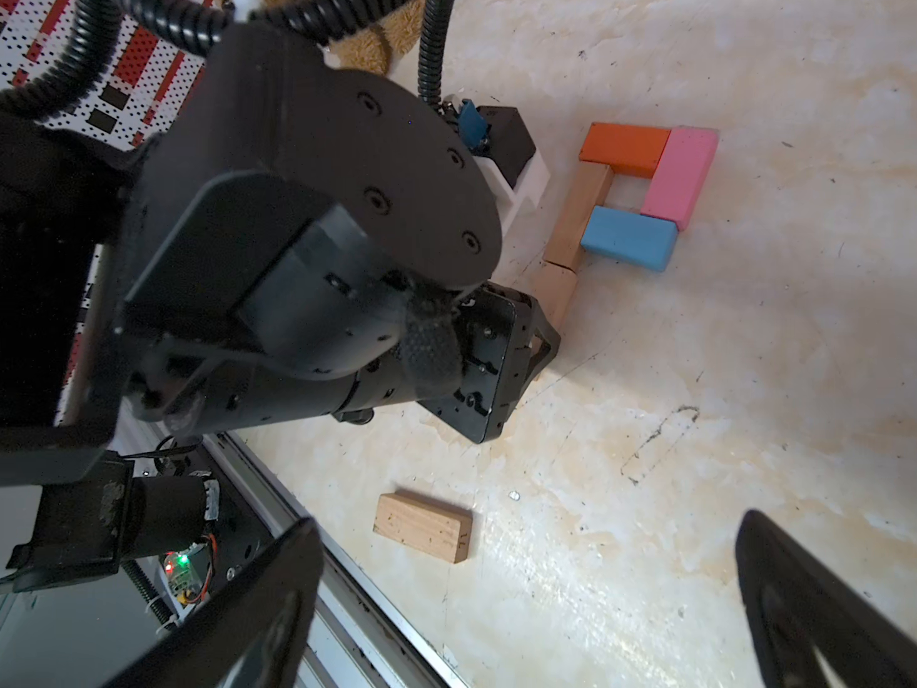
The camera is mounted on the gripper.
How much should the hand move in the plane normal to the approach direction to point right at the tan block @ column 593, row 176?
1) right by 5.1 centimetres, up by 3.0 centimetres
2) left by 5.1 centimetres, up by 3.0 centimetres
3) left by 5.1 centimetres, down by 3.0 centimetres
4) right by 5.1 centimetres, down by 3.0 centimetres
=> 1
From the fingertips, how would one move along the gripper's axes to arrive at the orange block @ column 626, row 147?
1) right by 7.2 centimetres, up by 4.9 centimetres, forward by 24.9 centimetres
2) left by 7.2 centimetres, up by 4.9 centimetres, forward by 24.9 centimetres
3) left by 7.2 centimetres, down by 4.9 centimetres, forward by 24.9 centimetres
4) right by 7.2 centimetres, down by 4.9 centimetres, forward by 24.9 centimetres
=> 1
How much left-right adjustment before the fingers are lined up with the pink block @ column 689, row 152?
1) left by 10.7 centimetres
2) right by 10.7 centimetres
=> 2
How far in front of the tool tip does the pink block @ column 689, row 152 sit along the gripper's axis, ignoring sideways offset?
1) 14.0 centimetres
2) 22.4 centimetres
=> 2
